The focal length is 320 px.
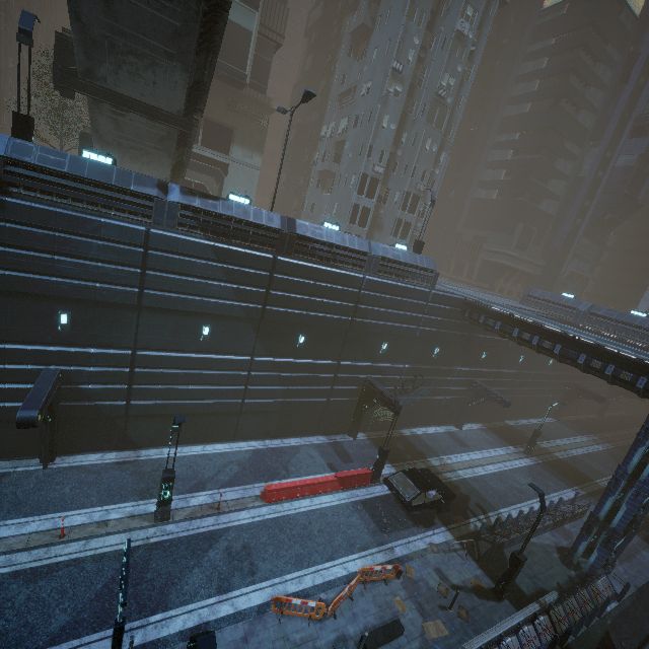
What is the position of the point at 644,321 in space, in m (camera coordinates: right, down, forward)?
(26.74, -0.21, 27.12)

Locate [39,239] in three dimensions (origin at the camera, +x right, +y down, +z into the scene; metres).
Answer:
(-11.35, -3.37, 12.90)

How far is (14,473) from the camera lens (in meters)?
14.7

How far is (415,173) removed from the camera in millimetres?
35656

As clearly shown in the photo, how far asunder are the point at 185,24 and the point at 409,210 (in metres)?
29.0

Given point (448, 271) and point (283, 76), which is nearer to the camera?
point (448, 271)

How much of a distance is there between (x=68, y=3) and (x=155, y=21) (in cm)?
287

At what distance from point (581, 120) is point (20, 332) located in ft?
214

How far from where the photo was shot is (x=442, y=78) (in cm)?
3322

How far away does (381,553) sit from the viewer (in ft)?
51.6

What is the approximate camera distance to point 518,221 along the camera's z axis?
47031 millimetres

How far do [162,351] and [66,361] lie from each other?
3.95 meters

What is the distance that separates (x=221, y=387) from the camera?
18688 mm

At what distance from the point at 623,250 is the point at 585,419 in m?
39.4

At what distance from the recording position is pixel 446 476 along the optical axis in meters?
23.0

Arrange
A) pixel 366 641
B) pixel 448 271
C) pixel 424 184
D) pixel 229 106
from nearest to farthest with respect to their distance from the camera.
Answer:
pixel 366 641, pixel 229 106, pixel 424 184, pixel 448 271

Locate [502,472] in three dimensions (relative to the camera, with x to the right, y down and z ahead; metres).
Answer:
(13.88, 11.51, 25.31)

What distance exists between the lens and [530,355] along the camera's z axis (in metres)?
32.8

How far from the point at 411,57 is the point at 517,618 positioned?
41.6m

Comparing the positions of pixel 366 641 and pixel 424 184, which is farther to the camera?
pixel 424 184

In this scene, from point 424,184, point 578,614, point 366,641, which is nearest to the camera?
point 366,641

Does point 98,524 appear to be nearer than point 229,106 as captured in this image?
Yes

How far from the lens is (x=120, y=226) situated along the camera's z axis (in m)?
13.9
